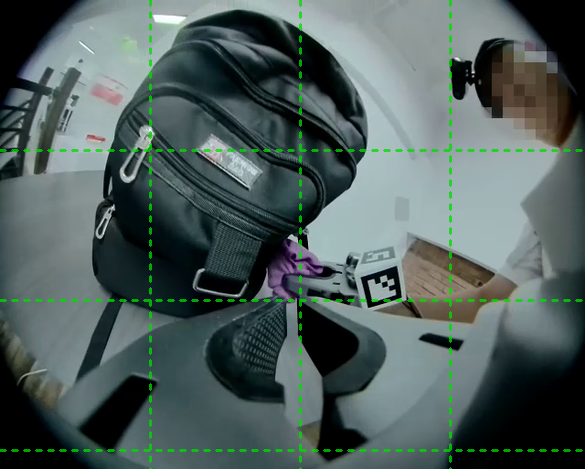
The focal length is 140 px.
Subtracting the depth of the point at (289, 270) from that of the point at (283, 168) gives -12 centimetres.
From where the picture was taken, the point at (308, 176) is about 13 centimetres away.
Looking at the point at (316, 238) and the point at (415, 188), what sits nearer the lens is the point at (316, 238).
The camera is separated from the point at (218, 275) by 10 centimetres.
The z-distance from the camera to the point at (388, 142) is 89 centimetres.
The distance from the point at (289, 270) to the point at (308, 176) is 17 centimetres.
